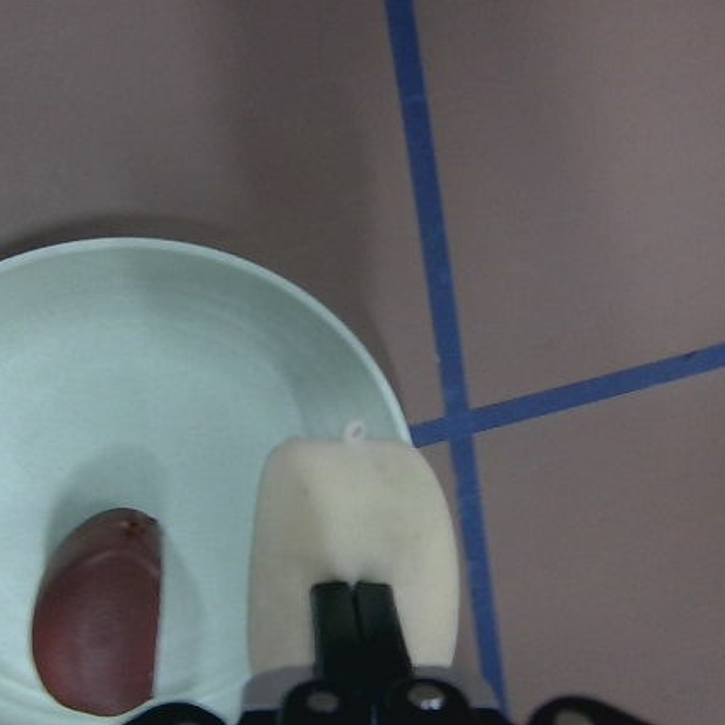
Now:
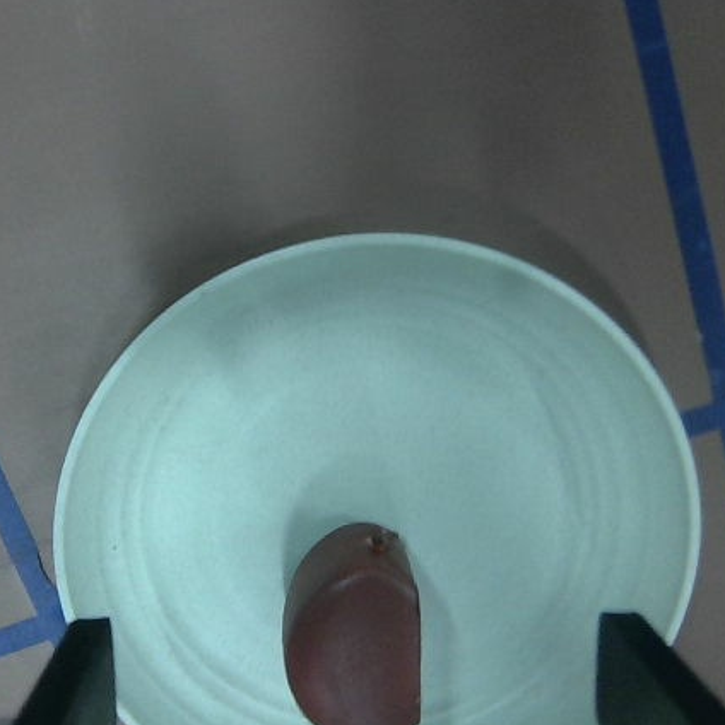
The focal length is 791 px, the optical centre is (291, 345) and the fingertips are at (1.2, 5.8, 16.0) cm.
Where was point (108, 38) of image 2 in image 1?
out of view
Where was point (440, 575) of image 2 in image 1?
[194, 561]
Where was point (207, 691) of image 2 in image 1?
out of view
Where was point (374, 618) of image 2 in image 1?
[118, 594]
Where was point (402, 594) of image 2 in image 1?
[148, 572]
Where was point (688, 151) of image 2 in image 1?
[438, 194]
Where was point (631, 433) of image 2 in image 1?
[369, 437]
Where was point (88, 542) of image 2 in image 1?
out of view
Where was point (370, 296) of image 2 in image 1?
[147, 297]
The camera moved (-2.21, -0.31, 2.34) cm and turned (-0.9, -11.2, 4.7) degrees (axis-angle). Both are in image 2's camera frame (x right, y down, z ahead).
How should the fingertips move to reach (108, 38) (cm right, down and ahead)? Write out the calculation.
Match in image 1: out of view, so can't triangulate
Depth by eye ≈ 23.5 cm
Right of the camera = (x - centre x) × depth / focal length = (108 - 291) × 23.5 / 791 = -5.4 cm
Down from the camera = (y - centre y) × depth / focal length = (38 - 345) × 23.5 / 791 = -9.1 cm
From the fingertips = (right, down, depth) - fingertips = (-5.4, -9.1, 23.5) - (1.2, 5.8, 16.0) = (-6.6, -14.9, 7.5) cm
Between the fingers? no
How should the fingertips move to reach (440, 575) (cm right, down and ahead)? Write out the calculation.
Match in image 1: (194, 561)
Lens distortion: small
Corrected for the turn = (194, 561) rotated by (0.9, 11.2, -4.7) degrees = (367, 548)
Shift in x = 367 - 440 = -73 px
Pixels from centre = 367 - 291 = 76 px
Depth = (focal length × move right - pixels from centre × move ahead) / shift = (791 × (-2.21) - 76 × 2.34) / (-73) = (-1748.11 - 177.84) / (-73) = -1925.95 / (-73) = 26.4 cm
Right of the camera = (x - centre x) × depth / focal length = (440 - 291) × 26.4 / 791 = 5.0 cm
Down from the camera = (y - centre y) × depth / focal length = (575 - 345) × 26.4 / 791 = 7.7 cm
From the fingertips = (right, down, depth) - fingertips = (5.0, 7.7, 26.4) - (1.2, 5.8, 16.0) = (3.8, 1.9, 10.4) cm
Between the fingers? no
